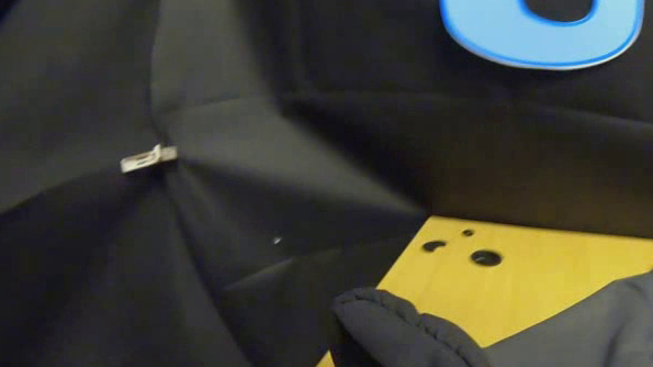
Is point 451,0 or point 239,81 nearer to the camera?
point 451,0

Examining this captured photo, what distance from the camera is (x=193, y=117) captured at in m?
0.592

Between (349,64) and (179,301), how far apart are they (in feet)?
1.768

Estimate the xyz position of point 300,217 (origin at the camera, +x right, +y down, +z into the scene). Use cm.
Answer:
(-5.1, 6.9, 66.6)

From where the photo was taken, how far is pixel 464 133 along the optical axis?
52.3cm

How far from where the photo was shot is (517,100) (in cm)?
44.6

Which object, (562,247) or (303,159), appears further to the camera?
(303,159)

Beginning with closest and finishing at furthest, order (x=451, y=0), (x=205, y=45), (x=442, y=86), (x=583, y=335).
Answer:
(x=583, y=335) → (x=451, y=0) → (x=442, y=86) → (x=205, y=45)

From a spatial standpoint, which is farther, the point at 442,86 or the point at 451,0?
the point at 442,86

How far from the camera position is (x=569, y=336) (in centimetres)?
28.1

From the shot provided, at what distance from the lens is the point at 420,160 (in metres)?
0.595

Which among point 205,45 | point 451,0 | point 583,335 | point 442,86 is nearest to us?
point 583,335

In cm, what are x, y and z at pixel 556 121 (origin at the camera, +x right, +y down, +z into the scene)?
(32.7, -11.5, 43.0)

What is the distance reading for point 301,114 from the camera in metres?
0.632

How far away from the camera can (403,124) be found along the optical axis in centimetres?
56.3

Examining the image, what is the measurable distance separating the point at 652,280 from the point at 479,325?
27.5 cm

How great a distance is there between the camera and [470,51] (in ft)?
1.448

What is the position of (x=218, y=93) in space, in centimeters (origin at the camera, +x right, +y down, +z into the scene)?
(-20.5, -17.8, 60.0)

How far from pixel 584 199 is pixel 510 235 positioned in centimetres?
15.3

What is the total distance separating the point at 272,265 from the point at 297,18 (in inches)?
19.68

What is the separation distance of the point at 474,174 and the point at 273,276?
1.425 feet

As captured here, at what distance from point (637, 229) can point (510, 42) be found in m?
0.440

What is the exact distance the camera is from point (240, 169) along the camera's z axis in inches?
24.89
